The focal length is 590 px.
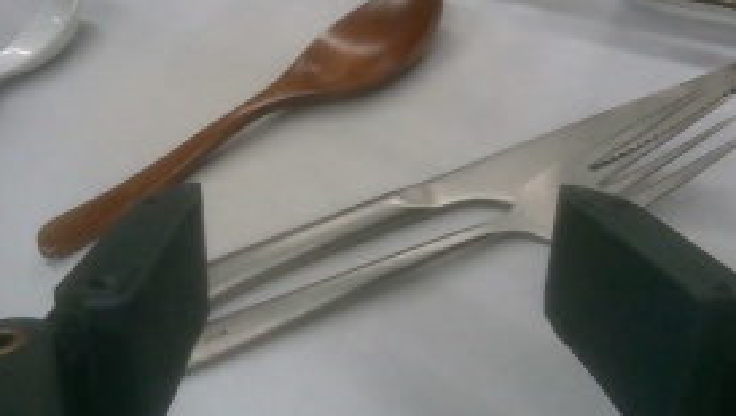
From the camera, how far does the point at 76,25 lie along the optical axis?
0.954 ft

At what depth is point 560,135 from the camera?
0.20 m

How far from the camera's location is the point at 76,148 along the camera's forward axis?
0.25 meters

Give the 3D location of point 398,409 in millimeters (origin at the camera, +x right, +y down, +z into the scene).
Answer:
(8, 54, 161)

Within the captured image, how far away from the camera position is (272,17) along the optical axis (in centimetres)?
27.0

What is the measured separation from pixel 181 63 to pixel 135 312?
22.4 cm

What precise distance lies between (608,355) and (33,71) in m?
0.31

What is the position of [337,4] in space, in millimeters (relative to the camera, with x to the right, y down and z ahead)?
(-14, -94, 263)

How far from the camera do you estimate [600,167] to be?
7.34 inches

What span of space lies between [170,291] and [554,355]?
115 mm

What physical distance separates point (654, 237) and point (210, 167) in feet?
0.58

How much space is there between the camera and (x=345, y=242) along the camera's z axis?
19.0 cm

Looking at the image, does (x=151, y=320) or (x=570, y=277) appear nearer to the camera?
(x=151, y=320)

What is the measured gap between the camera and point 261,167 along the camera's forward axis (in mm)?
220

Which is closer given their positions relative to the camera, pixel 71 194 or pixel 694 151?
pixel 694 151

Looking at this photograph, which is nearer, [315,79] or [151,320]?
[151,320]

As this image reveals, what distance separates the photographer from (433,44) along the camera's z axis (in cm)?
23.4

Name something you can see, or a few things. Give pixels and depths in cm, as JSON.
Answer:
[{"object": "steel knife", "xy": [509, 175], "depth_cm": 19.1}, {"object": "brown wooden spoon", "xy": [294, 87], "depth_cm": 22.3}]
